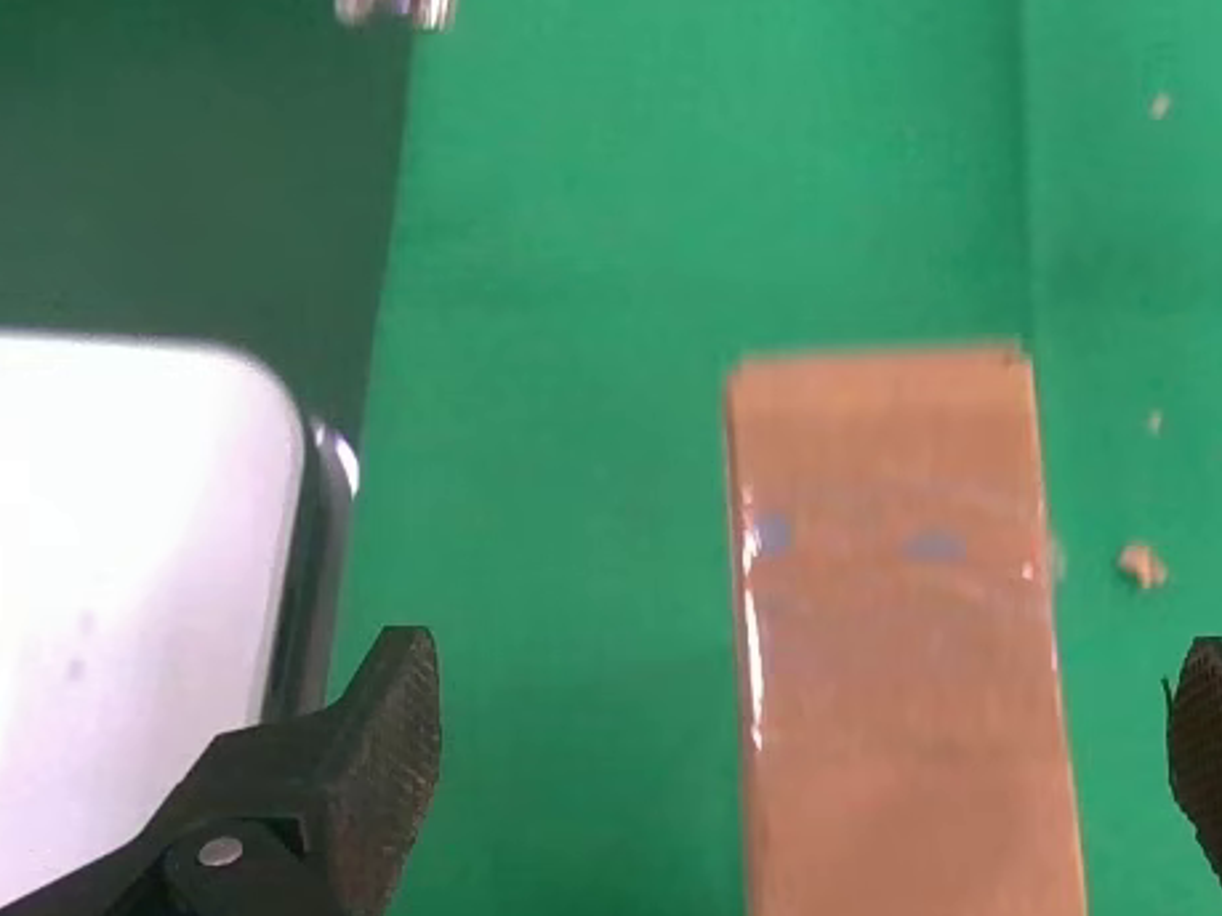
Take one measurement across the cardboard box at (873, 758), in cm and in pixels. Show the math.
Actual span ≈ 4.9 cm
Edge pixels: (745, 768), (1066, 745)
Apparent span = √((1066 − 745)² + (768 − 745)²) = 322 px
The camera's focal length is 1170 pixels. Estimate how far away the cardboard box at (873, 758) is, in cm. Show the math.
Distance from the camera = focal length × actual span / apparent span = 1170 × 4.9 / 322 = 17.8 cm
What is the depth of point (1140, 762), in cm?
41.0
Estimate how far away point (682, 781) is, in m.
0.422
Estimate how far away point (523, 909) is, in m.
0.418
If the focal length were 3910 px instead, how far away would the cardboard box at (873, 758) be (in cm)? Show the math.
Distance from the camera = focal length × actual span / apparent span = 3910 × 4.9 / 322 = 59.5 cm
